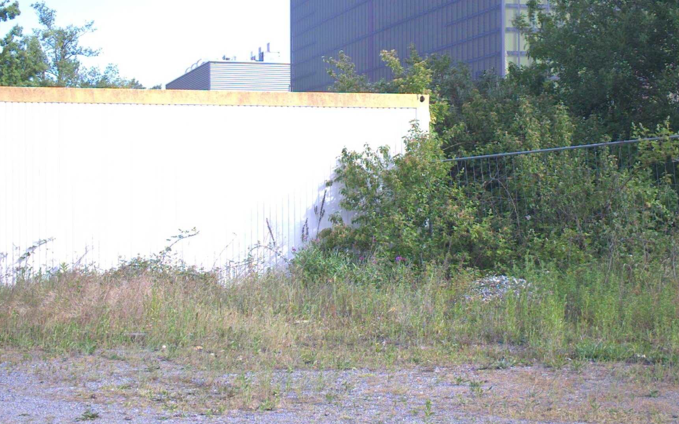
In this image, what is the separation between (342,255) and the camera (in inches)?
705

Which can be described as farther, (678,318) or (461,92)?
(461,92)

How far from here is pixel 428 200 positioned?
59.0 ft

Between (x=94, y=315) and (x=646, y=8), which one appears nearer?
(x=94, y=315)

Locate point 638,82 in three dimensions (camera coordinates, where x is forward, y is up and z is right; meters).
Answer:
(20.19, 1.93, 4.48)

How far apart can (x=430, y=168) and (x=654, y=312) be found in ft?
16.1

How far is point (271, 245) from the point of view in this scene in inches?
698

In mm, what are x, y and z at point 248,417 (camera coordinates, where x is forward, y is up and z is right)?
(8910, -1349, -605)

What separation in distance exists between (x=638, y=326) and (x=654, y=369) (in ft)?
5.24

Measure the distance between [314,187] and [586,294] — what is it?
4.58 m

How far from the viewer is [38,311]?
1384 cm

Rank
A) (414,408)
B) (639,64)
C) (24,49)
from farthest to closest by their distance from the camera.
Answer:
(24,49)
(639,64)
(414,408)

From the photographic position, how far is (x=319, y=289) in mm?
15820

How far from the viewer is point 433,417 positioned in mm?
8740

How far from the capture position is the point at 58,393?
9.81m

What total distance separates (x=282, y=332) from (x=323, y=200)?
5.05m

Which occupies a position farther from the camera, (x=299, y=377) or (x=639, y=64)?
(x=639, y=64)

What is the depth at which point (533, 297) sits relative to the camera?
597 inches

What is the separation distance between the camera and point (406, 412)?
893cm

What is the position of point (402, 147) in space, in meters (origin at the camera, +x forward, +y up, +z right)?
(18.15, 0.86, 0.84)

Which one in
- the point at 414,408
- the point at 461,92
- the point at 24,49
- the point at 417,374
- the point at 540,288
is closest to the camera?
the point at 414,408

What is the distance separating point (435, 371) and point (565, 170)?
7.78 m

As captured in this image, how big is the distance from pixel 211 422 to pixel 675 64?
13097 mm
